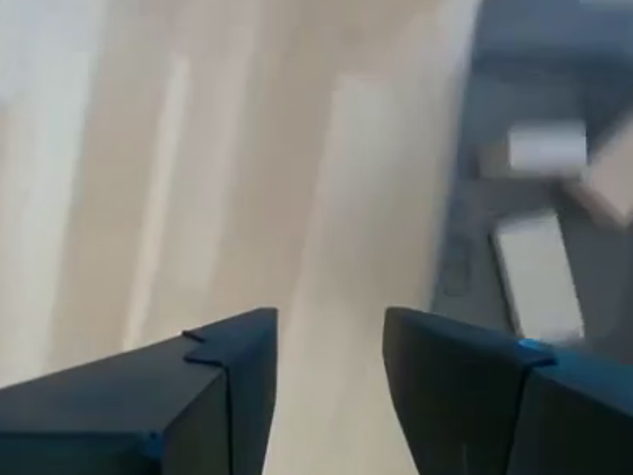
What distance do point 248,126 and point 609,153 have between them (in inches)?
7.07

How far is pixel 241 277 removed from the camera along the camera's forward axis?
0.976ft

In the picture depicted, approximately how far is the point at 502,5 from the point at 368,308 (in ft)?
0.532

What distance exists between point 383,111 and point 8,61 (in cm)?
22.4

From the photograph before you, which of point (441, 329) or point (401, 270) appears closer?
point (441, 329)

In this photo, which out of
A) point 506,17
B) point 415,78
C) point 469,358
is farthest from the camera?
point 415,78

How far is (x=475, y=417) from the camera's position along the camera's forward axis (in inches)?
2.90

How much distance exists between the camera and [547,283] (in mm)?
266

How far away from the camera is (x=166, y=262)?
301 mm

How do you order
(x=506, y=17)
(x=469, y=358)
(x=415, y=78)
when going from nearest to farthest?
(x=469, y=358)
(x=506, y=17)
(x=415, y=78)

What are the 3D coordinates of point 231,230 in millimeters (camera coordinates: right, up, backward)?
(-48, 4, -297)

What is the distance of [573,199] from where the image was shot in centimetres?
28.1

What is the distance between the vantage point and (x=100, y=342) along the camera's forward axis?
0.306 m

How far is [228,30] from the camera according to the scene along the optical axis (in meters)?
0.293

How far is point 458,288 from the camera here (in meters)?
0.288

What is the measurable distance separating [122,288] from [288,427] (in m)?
0.126

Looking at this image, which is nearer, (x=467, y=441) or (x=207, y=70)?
(x=467, y=441)

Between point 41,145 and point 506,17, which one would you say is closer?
point 506,17

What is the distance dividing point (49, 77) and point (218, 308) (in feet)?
0.556

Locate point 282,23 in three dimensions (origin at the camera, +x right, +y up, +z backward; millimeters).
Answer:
(-19, 118, -291)

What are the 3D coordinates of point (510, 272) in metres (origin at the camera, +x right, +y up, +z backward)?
(0.096, -0.018, -0.269)

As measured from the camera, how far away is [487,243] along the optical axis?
0.286 metres

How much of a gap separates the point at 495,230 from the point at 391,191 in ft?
0.187
